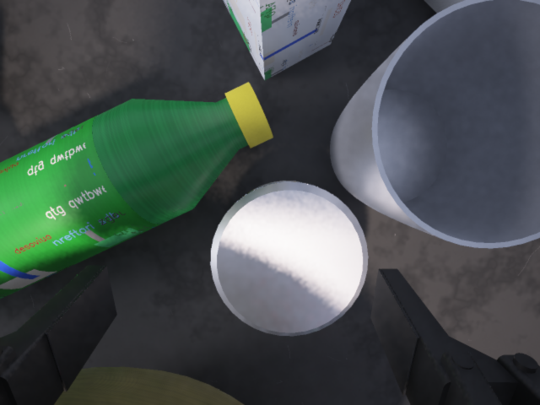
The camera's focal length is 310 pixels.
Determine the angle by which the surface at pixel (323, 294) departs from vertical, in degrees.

90

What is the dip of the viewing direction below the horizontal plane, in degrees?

85

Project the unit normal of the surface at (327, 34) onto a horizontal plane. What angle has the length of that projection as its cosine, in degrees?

0

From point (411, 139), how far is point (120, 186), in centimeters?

16.2

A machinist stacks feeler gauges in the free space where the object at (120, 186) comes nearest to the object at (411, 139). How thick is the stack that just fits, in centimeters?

3.3

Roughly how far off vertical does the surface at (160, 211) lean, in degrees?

33

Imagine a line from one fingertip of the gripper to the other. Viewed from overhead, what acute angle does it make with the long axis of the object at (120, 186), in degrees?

26

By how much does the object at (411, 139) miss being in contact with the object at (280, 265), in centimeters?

0.7

